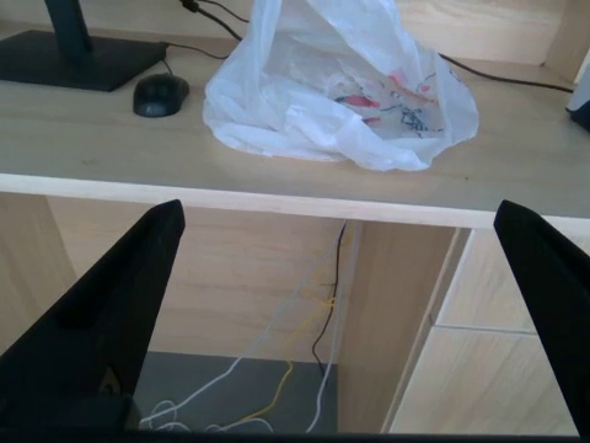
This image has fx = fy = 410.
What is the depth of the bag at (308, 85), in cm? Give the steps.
Real span ~ 30.0 cm
Edges: (207, 85), (465, 85)
Span in the image = 465 - 207 = 258 px
Depth = focal length * real span / span in the image = 410 * 30.0 / 258 = 47.7 cm
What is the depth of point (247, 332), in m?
1.215
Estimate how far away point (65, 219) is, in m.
0.974
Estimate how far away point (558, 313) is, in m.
0.099
